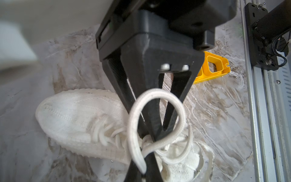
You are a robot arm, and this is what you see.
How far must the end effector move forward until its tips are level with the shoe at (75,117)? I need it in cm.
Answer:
Approximately 4.7 cm.
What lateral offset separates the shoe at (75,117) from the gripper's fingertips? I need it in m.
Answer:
Left 0.091 m.
